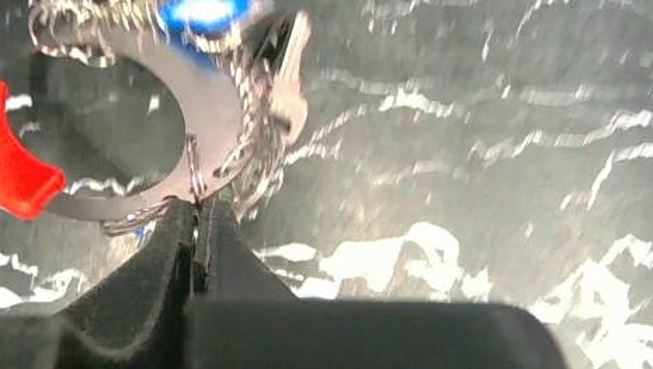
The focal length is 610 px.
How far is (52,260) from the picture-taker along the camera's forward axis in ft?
0.765

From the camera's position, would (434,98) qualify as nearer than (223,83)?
No

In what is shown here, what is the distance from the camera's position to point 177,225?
0.387ft

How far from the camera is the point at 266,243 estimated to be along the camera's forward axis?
0.788 ft

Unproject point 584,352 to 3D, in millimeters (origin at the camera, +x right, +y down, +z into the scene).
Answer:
(94, 62, 246)

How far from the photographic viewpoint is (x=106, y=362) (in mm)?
42

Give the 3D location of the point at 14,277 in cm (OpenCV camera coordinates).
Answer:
(-12.5, 3.8, 23.1)

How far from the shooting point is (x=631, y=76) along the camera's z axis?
0.842 ft

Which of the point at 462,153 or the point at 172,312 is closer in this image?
the point at 172,312

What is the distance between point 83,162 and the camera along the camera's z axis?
0.237 m

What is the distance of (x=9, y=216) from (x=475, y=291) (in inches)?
7.33

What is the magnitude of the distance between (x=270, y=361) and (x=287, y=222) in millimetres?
210

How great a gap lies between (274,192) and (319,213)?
1.9 cm

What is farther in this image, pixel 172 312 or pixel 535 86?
pixel 535 86

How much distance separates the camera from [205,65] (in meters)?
0.206

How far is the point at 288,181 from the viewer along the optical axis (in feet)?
0.797

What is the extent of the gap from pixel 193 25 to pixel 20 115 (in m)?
0.089
